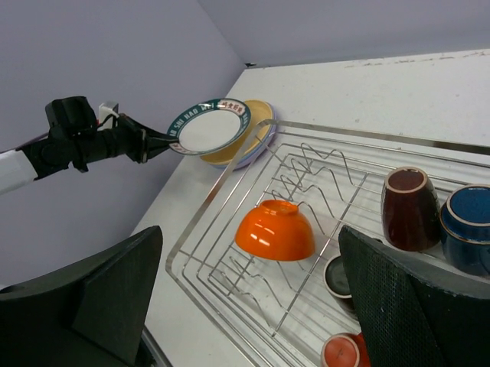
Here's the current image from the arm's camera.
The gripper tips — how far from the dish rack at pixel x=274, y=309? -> 34.6 cm
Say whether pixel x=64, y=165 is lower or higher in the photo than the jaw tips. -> higher
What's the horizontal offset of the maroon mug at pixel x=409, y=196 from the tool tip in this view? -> 16.4 cm right
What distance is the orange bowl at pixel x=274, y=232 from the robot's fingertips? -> 24.5 cm
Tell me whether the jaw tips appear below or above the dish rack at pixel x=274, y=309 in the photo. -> above
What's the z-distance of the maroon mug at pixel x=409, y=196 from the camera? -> 30.8 cm
